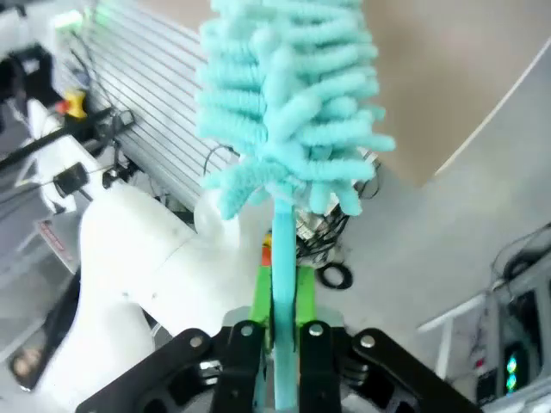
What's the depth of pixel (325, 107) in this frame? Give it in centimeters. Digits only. 10.2
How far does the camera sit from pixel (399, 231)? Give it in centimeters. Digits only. 137.1
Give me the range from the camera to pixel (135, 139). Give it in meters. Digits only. 0.807
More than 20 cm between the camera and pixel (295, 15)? No.
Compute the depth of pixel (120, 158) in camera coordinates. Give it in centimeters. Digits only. 85.9
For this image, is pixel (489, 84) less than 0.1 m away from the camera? No.
